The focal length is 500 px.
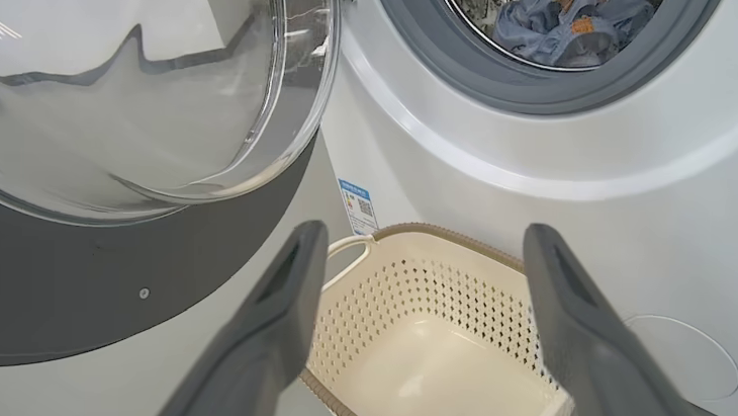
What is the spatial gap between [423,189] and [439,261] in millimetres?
86

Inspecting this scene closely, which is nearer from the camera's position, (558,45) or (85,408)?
(558,45)

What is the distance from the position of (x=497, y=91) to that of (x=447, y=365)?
32.1 centimetres

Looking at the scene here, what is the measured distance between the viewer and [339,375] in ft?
1.926

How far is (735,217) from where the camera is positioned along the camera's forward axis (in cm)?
32.2

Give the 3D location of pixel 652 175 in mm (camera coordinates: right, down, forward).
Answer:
(218, -24, 362)

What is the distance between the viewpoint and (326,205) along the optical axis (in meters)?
0.840

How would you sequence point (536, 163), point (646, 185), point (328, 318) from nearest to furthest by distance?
point (646, 185)
point (536, 163)
point (328, 318)

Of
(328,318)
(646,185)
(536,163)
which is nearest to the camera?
(646,185)

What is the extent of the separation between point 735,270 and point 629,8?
28.0 cm

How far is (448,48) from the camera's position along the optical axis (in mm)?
468

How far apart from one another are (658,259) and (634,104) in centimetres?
13.1

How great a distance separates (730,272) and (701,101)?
0.133 metres

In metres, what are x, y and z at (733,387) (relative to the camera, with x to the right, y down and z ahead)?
(0.306, 0.151, 0.402)

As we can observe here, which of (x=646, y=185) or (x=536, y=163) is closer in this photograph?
(x=646, y=185)

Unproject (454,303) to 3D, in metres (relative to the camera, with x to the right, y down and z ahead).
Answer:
(0.103, 0.112, 0.594)

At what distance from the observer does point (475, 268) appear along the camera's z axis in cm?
54.3

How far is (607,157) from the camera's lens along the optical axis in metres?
0.390

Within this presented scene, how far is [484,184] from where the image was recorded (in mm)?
490

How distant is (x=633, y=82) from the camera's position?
0.340 meters

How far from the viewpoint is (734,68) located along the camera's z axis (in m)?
0.286

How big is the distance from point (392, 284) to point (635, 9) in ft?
1.332
